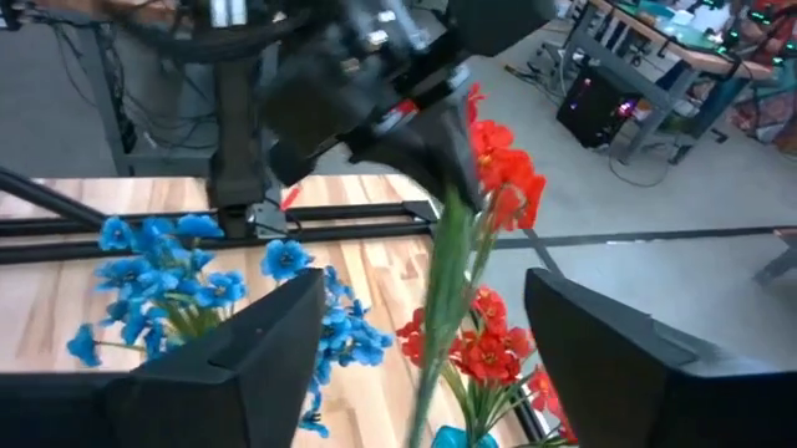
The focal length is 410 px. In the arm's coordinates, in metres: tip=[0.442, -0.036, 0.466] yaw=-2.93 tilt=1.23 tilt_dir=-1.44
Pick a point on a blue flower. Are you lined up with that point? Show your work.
Blue flower: at (287, 259)
Going straight down, the gripper lands: below the picture
Error right in the picture ≈ -0.065 m
Error up in the picture ≈ 0.151 m
Picture right, in the arm's axes = (cos(yaw), sin(yaw)) = (cos(-2.93), sin(-2.93)) = (-0.978, -0.210)
Picture up, in the arm's axes = (-sin(yaw), cos(yaw)) = (0.210, -0.978)
Move = error right × picture right + error up × picture up = -0.065 × (-0.978, -0.210) + 0.151 × (0.210, -0.978) = (0.095, -0.134) m
Target = tip + move = (0.442, -0.036) + (0.095, -0.134) = (0.537, -0.170) m
Length of the move = √(0.095² + (-0.134)²) = 0.164 m
Lined up (within 0.02 m)? 0.164 ≥ 0.02, so no
